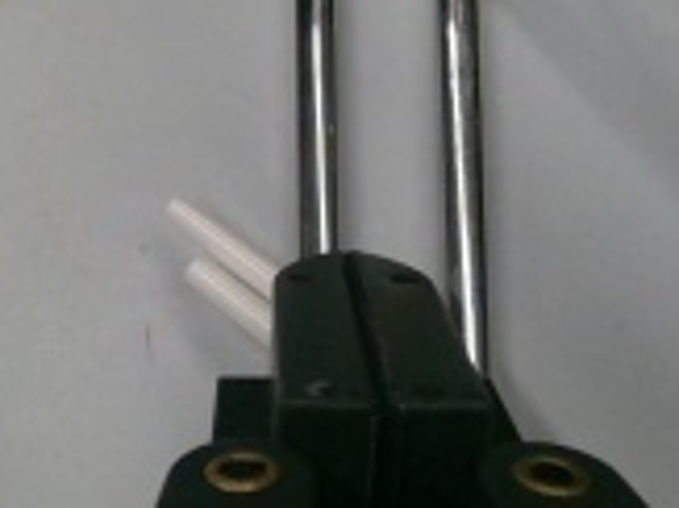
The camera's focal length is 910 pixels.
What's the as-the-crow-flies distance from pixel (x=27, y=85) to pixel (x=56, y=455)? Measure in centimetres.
Roughly 6.4 centimetres
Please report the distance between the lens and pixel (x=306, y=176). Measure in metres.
Roughly 0.137 metres
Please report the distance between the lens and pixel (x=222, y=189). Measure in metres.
Roughly 0.137 metres
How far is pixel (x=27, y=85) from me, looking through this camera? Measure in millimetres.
Roughly 146 millimetres
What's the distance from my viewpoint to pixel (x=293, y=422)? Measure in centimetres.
Roughly 7.3 centimetres
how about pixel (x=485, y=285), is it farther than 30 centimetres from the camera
No
